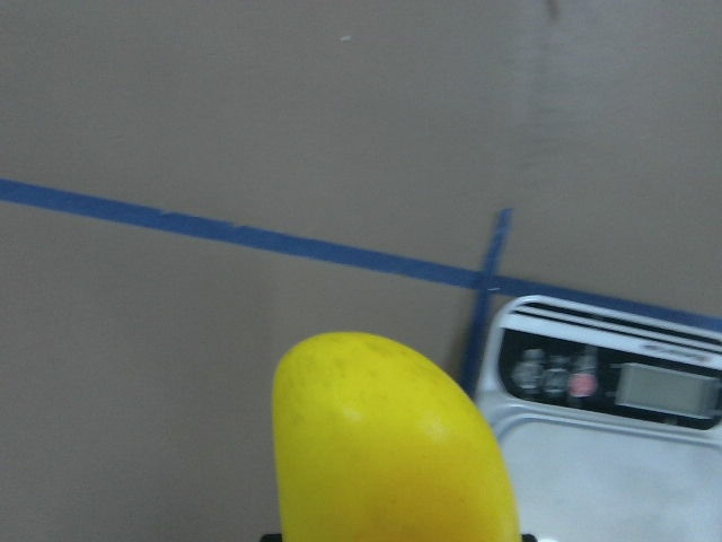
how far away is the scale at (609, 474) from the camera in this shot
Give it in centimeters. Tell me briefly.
The depth of the scale at (609, 474) is 28.0 centimeters.

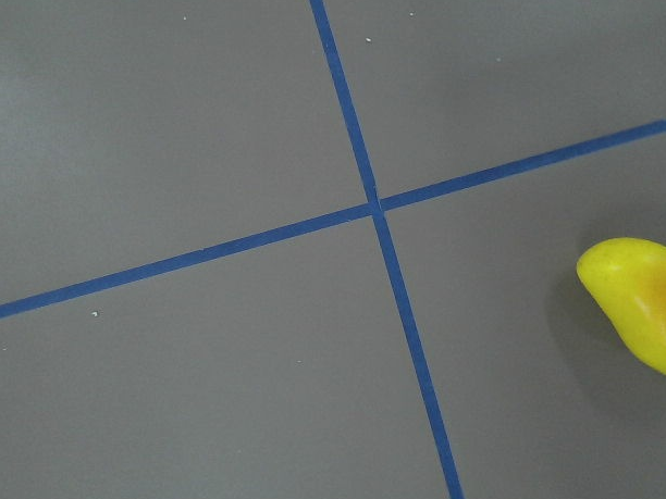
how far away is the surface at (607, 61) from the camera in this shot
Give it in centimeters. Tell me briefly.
The depth of the surface at (607, 61) is 39.2 centimeters.

